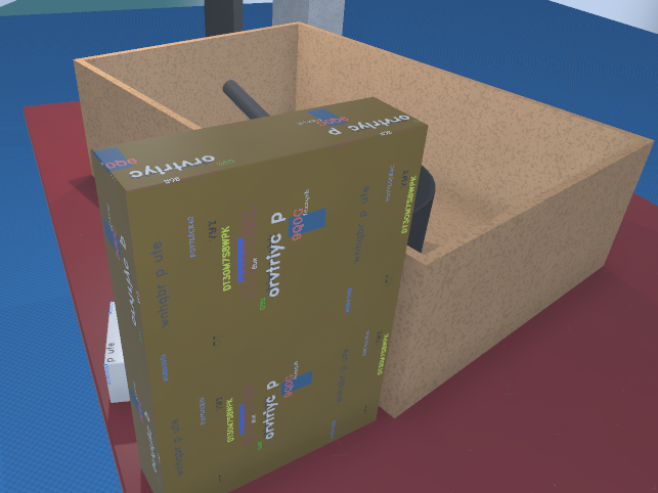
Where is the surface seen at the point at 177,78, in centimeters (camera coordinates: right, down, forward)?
(-22.8, -25.3, 92.6)

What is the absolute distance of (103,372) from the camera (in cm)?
57.4

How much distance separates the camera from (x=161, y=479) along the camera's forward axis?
16.78 inches

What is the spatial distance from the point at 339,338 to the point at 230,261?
0.436 feet

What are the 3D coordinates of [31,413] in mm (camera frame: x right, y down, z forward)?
(-706, 396, 1413)

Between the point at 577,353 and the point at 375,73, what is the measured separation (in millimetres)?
521

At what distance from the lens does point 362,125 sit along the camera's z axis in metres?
0.392

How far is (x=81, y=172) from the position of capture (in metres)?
0.910

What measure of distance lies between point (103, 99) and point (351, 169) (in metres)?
0.524

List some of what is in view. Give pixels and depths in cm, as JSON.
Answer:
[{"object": "box", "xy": [256, 285], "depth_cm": 38.2}]

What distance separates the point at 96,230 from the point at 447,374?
1.556 ft

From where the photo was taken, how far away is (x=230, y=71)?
0.989 m

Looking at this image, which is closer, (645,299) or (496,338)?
(496,338)

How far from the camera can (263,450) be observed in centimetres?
47.6

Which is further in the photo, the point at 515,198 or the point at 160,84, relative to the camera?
the point at 160,84

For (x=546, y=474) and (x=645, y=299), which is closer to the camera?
(x=546, y=474)

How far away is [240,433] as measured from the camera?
0.448 metres

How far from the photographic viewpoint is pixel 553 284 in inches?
27.38
